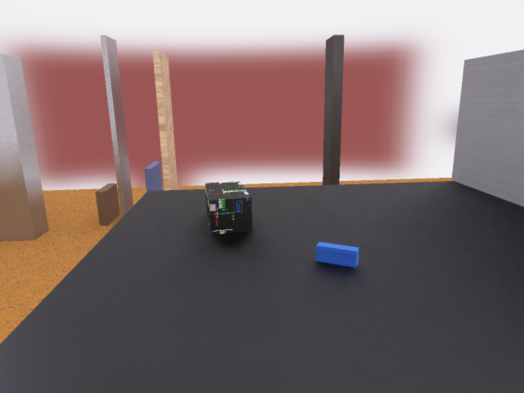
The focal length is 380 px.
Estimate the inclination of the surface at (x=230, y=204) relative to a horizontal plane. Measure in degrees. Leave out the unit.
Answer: 90
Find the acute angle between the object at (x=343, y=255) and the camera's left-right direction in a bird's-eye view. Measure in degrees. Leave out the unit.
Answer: 25
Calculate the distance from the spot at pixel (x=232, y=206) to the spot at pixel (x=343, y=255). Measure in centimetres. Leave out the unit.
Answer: 22.2
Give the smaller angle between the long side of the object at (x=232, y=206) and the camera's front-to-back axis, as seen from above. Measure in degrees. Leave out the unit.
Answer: 11
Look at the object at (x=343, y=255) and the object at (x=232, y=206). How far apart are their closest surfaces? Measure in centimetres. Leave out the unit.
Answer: 15.8
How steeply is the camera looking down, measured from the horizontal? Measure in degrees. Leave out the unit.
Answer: 14
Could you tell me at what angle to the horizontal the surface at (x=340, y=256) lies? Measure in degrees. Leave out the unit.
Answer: 90
